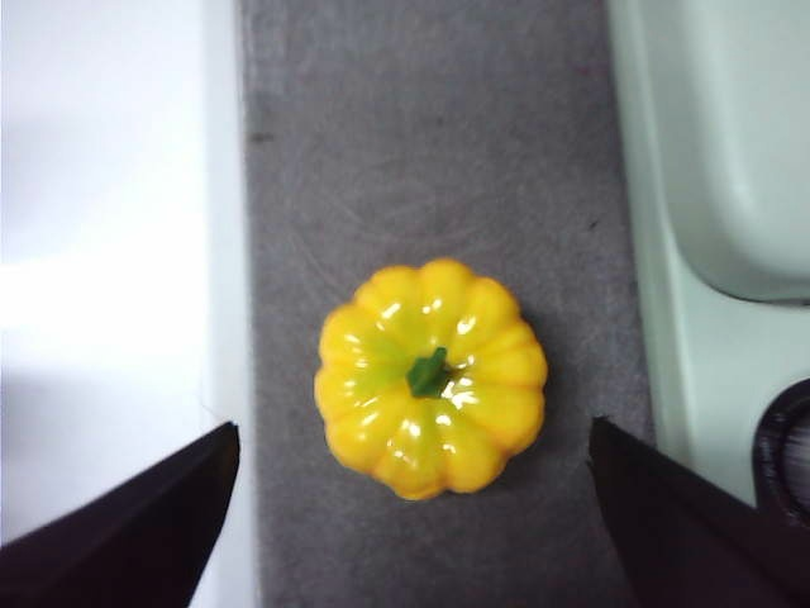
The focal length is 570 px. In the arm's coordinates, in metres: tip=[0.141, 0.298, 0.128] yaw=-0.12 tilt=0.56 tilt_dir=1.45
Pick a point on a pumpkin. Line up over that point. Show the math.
Pumpkin: at (430, 375)
Where the gripper would land: (416, 431)
Offset right in the picture ≈ 0.004 m
Offset up in the picture ≈ 0.017 m
Picture right, in the arm's axes = (cos(yaw), sin(yaw)) = (cos(-0.12), sin(-0.12)) = (0.993, -0.120)
Picture up, in the arm's axes = (-sin(yaw), cos(yaw)) = (0.120, 0.993)
Move = offset right × picture right + offset up × picture up = 0.004 × (0.993, -0.120) + 0.017 × (0.120, 0.993) = (0.006, 0.016) m
New position = tip + move = (0.141, 0.298) + (0.006, 0.016) = (0.147, 0.314) m
Length of the move = √(0.006² + 0.016²) = 0.017 m
Lined up before moving (within 0.02 m)? 0.017 < 0.02, so yes
